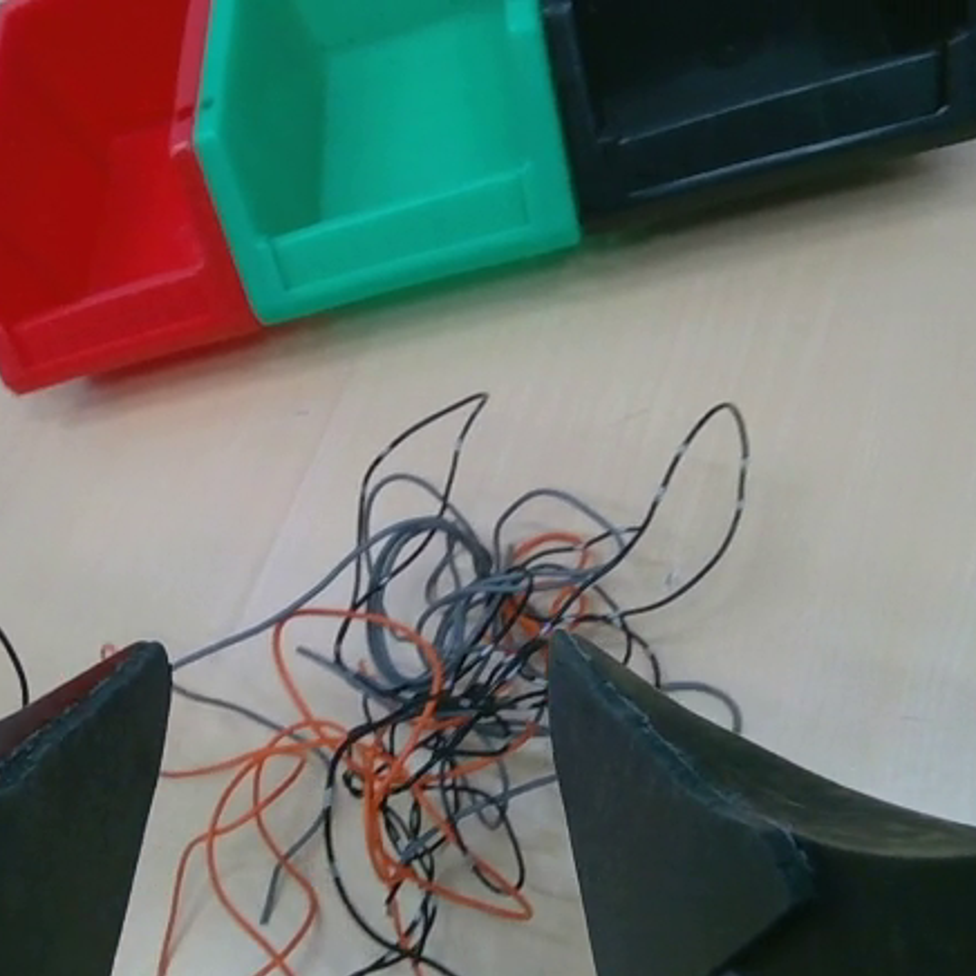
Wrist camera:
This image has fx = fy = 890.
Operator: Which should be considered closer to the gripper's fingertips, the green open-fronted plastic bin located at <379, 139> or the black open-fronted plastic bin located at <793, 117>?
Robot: black open-fronted plastic bin
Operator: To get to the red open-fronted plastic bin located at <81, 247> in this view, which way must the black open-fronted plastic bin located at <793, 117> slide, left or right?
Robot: left
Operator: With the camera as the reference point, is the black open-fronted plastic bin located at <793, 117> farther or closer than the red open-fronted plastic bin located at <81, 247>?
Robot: closer
